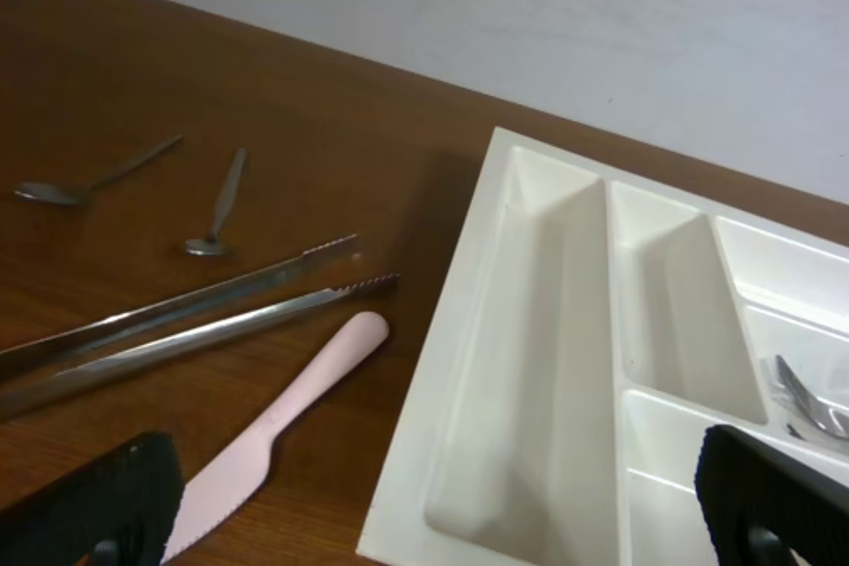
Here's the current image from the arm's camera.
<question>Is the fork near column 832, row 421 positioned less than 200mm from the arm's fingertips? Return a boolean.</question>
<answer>False</answer>
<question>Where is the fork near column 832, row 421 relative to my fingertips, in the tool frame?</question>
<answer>Right: 246mm, down: 168mm, forward: 193mm</answer>
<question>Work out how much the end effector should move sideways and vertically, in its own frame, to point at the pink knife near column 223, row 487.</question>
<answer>Left: 89mm, down: 107mm</answer>
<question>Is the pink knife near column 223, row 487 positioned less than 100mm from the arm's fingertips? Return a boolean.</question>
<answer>False</answer>
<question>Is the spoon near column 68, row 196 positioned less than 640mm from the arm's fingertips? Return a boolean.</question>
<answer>True</answer>
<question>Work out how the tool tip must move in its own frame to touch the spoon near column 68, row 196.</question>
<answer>Left: 225mm, down: 34mm, forward: 238mm</answer>
